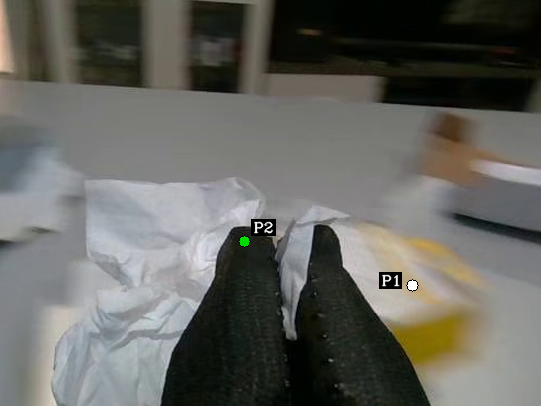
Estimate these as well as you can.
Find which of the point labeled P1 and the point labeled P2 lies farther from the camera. point labeled P1
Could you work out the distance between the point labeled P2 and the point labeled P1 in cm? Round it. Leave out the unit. 13
